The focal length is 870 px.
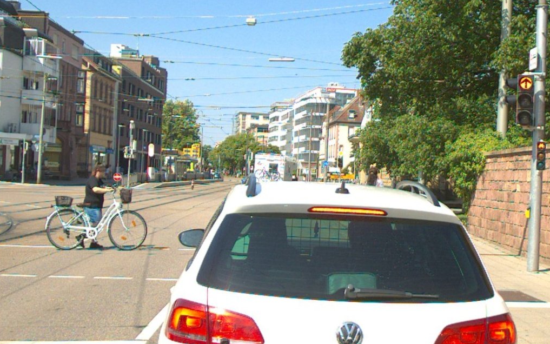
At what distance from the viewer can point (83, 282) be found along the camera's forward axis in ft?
38.4

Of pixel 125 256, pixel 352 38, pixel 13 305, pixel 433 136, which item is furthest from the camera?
pixel 433 136

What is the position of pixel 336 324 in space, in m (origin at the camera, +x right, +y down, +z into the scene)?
(0.25, 0.60, 3.58)

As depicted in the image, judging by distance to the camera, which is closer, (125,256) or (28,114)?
(125,256)

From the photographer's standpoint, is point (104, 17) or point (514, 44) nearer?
point (514, 44)

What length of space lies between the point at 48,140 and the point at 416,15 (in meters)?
59.9

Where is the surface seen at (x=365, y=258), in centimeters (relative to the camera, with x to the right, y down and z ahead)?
(41, 38, 397)

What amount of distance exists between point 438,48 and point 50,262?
50.0ft

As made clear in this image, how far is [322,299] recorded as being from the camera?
3580mm

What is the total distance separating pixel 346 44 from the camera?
91.6 ft

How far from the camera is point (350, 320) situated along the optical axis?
11.8ft

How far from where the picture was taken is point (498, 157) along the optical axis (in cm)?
1982

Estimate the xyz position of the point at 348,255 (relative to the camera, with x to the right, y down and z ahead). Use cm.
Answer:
(35, 37, 411)

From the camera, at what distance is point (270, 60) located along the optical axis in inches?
2286

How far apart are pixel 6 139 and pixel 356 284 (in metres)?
70.9

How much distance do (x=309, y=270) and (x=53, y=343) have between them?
4.64 metres

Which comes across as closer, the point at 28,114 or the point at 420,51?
the point at 420,51

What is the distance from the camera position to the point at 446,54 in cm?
2803

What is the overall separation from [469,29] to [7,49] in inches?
2168

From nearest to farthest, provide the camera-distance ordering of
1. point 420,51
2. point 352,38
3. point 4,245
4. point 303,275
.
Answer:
point 303,275 < point 4,245 < point 420,51 < point 352,38

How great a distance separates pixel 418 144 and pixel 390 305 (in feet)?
116

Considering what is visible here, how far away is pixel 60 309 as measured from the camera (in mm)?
9381

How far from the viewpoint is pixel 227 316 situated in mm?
4327
